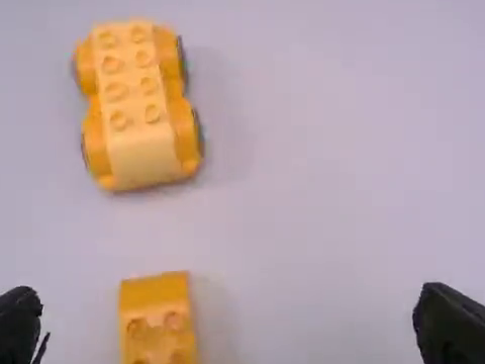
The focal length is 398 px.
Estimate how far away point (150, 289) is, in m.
0.169
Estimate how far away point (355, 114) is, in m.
0.248
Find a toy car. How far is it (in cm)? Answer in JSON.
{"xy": [137, 101], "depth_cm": 19.8}
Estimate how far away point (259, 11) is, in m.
0.276
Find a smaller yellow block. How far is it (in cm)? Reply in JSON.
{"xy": [158, 336], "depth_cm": 15.9}
